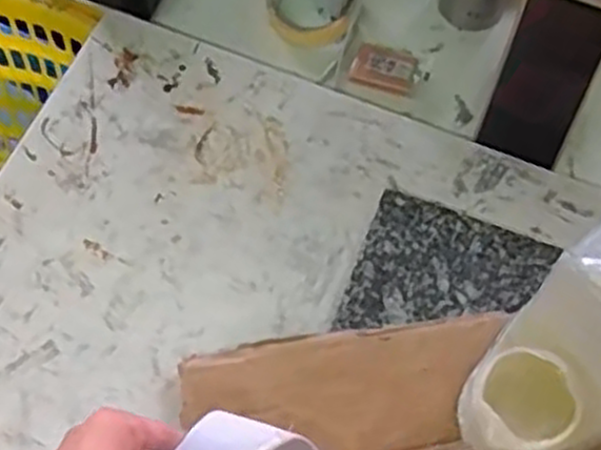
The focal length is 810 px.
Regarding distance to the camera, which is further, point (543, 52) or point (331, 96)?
point (331, 96)

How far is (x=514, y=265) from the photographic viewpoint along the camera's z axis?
0.644m

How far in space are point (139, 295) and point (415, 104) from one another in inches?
11.95

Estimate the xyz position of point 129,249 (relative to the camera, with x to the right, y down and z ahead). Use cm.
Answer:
(-14.1, 2.0, 67.3)

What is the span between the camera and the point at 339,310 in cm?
63.3

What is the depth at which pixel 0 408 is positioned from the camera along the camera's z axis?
0.617 metres

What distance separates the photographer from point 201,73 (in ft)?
2.422

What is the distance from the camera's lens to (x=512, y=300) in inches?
24.88

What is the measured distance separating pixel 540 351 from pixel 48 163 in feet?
1.425

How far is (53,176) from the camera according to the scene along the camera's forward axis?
70.0 centimetres

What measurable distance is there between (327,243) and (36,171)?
0.258 meters

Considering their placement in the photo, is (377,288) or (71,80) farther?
(71,80)

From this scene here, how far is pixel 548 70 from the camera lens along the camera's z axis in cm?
65.5

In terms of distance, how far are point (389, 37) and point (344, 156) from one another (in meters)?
0.145

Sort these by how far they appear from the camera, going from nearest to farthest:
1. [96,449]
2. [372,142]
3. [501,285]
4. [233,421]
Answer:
[96,449], [233,421], [501,285], [372,142]

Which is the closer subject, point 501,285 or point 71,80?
point 501,285

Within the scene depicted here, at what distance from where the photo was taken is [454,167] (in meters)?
0.700

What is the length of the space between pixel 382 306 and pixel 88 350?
232 millimetres

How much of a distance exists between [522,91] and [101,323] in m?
0.391

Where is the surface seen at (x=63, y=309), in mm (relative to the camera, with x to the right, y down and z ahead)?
(-189, 67, 650)

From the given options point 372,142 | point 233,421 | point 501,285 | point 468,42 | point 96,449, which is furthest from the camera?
point 468,42

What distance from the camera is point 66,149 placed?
71.0cm

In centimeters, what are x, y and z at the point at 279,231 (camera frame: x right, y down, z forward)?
(-1.7, 0.6, 67.6)
